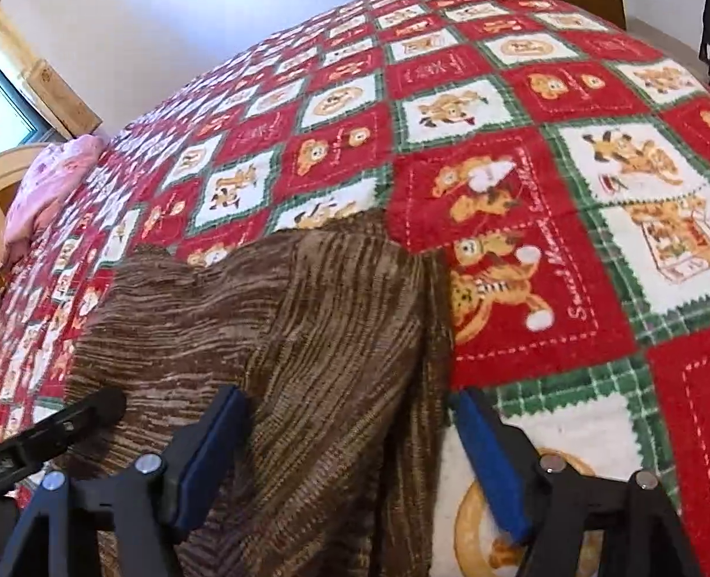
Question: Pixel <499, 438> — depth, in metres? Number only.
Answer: 0.084

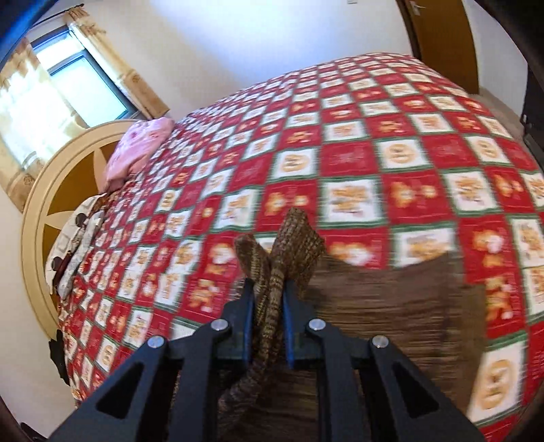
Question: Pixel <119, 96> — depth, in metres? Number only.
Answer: 1.036

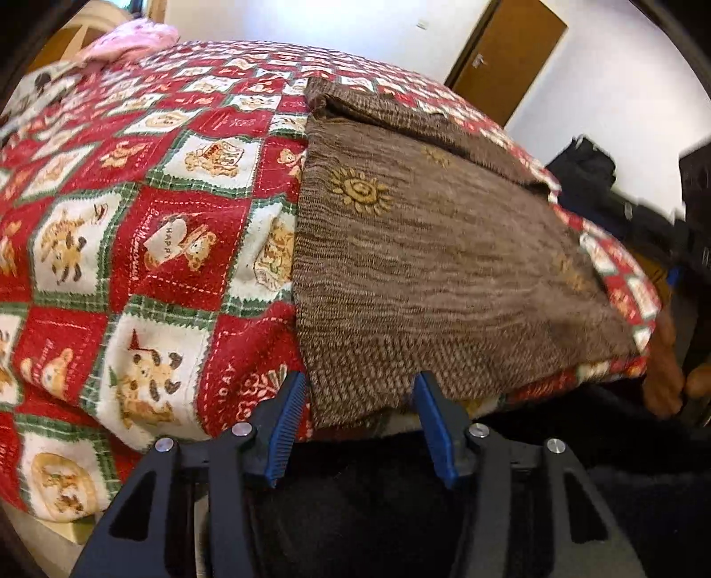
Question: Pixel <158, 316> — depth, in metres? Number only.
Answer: 0.106

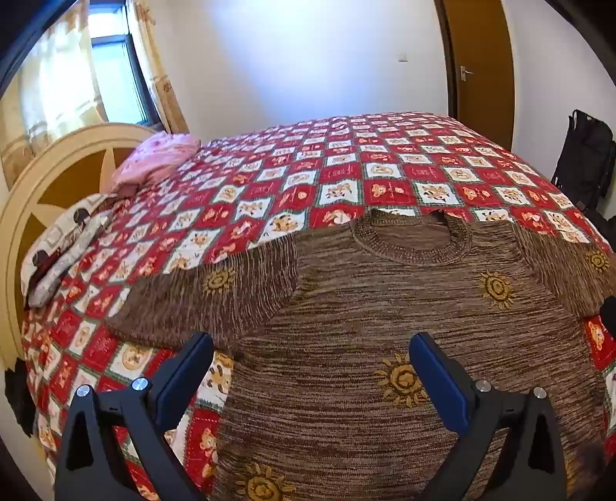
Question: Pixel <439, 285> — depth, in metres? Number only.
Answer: 0.232

